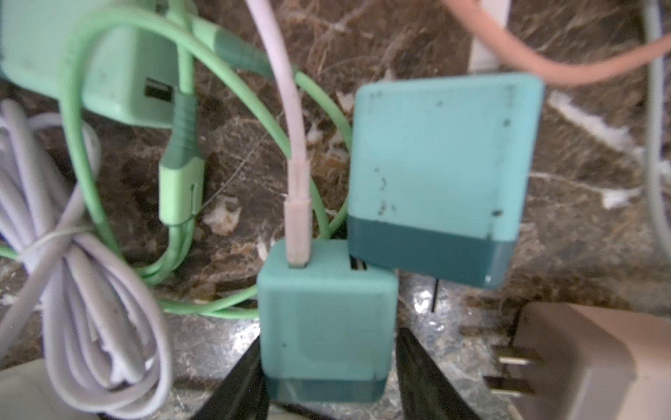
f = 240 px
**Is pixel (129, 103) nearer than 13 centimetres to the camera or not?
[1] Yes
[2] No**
1

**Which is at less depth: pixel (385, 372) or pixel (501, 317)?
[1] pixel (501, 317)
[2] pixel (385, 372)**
2

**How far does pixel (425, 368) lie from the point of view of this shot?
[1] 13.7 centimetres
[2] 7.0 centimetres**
2

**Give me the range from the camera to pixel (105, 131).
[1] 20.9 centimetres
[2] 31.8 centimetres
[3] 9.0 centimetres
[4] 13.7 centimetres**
3

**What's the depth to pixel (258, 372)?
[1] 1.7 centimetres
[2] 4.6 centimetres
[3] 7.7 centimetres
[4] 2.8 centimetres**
3

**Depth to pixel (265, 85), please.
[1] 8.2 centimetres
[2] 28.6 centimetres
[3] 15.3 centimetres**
1

